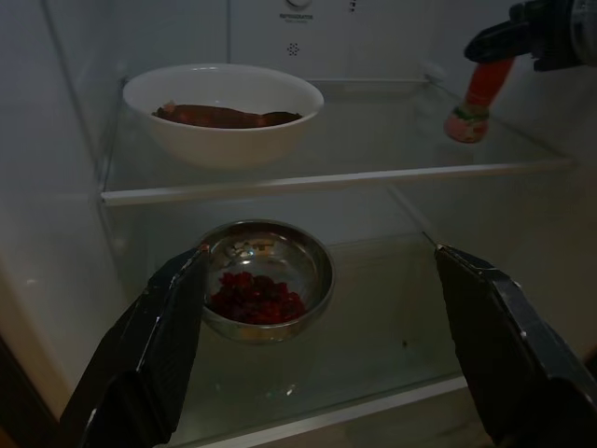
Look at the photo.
- lens-to-spot at x=423, y=226 distance: 63.1 cm
- lens-to-spot at x=356, y=89 distance: 54.3 cm
- lens-to-spot at x=285, y=51 distance: 47.7 cm
